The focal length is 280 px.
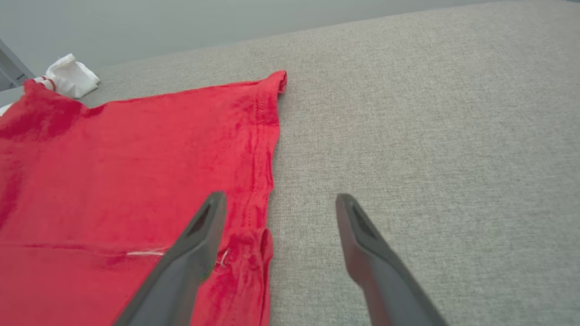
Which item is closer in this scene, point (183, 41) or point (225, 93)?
point (225, 93)

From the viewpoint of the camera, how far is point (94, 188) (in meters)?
0.21

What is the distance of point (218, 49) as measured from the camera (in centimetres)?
35.3

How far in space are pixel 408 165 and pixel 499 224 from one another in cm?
5.8

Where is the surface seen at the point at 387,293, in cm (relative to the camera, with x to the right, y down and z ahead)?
(2.4, 3.3, 6.9)

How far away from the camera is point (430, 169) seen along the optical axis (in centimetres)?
18.2

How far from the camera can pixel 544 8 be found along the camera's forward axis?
0.31m

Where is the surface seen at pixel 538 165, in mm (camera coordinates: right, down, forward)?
(153, 1, 175)

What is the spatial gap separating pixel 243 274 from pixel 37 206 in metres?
0.20

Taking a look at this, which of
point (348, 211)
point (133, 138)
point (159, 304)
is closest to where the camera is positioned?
point (159, 304)

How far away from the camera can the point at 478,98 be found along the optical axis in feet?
0.71

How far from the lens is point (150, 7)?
52.2 centimetres

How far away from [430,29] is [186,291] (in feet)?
1.11

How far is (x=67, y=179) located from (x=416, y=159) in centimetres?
27.8

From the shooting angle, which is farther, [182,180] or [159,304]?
[182,180]

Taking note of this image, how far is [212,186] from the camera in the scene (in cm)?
19.3

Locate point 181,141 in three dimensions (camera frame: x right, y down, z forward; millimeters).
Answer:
(-91, -18, 227)

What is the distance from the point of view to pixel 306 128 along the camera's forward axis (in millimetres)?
221

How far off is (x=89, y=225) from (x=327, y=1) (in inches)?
19.82

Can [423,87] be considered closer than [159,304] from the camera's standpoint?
No

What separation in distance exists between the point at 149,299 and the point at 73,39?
0.76 meters

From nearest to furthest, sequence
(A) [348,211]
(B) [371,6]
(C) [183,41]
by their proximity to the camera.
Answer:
(A) [348,211] < (B) [371,6] < (C) [183,41]

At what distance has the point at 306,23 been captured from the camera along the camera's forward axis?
531 mm
